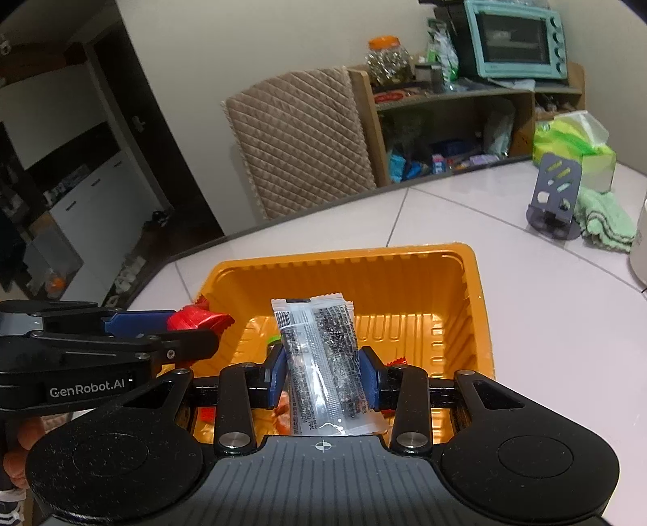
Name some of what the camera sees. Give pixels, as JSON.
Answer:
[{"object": "clear sachet", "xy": [320, 356]}]

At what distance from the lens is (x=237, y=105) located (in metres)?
0.87

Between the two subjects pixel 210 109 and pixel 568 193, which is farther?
pixel 210 109

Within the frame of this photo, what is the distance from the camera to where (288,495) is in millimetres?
42

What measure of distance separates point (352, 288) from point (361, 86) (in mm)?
722

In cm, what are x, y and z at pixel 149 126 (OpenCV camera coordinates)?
(-168.9, -149.6, 230.5)

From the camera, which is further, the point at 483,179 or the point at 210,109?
the point at 210,109

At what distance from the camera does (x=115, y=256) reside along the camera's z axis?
207.5cm

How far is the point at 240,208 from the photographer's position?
4.537 feet

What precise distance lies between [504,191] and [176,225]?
9.029ft

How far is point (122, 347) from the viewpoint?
0.11 meters

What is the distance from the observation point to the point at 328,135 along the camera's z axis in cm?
94.6

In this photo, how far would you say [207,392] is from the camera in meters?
0.08

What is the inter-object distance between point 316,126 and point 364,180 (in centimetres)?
26.1

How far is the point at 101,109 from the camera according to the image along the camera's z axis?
76.66 inches

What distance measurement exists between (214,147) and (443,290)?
121.7cm

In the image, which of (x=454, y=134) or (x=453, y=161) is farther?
(x=454, y=134)

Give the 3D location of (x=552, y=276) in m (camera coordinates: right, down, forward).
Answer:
(0.259, -0.004, 0.269)
